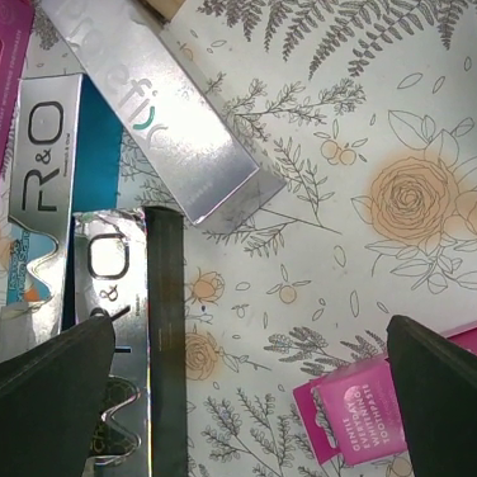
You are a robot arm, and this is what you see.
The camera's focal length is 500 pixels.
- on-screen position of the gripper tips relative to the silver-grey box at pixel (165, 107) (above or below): Below.
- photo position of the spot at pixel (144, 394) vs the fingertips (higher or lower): Lower.
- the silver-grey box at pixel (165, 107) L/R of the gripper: Left.
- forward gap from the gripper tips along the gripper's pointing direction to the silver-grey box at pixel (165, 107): 13.6 centimetres.
